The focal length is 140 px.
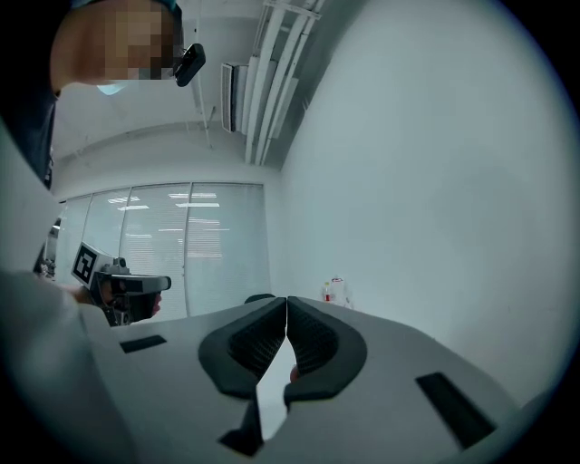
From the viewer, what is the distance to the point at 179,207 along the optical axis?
1652 mm

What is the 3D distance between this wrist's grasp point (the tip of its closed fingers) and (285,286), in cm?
182.7

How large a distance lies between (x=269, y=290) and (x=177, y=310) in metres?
1.265

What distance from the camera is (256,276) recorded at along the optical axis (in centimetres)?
173.7

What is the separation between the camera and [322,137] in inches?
39.23

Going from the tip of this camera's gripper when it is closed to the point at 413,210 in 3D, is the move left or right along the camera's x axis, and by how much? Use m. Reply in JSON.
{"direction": "right", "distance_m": 0.468}

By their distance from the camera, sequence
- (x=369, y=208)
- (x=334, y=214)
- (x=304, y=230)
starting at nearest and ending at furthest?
(x=369, y=208), (x=334, y=214), (x=304, y=230)

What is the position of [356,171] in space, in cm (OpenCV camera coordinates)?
(37.0, -32.5, 68.9)

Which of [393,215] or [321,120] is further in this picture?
[321,120]

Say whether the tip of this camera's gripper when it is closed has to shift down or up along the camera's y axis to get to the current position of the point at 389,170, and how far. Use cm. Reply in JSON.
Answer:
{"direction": "up", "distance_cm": 31.2}

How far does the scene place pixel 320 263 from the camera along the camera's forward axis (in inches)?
42.36

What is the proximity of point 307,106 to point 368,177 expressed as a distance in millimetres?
1272

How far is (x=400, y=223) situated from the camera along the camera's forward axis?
0.467 meters

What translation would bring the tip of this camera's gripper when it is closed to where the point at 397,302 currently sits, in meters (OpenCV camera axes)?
(0.458, 0.253, 0.345)

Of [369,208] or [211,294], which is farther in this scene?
[211,294]

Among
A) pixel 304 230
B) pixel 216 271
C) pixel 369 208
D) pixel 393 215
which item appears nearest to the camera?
pixel 393 215

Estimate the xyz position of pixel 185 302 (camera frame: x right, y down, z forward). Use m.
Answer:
(-1.333, 0.919, 1.365)

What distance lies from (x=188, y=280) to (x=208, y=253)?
1.462 feet

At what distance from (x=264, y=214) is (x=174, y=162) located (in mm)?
1845

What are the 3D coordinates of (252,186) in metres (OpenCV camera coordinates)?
(-0.603, -0.692, 2.071)

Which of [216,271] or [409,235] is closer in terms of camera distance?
[409,235]

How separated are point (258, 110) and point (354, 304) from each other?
2057mm

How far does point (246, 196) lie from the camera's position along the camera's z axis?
1.998m

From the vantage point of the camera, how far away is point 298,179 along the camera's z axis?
1.510 m

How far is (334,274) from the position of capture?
2.909ft

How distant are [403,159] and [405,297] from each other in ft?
1.816

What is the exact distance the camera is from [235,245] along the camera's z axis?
1.767 m
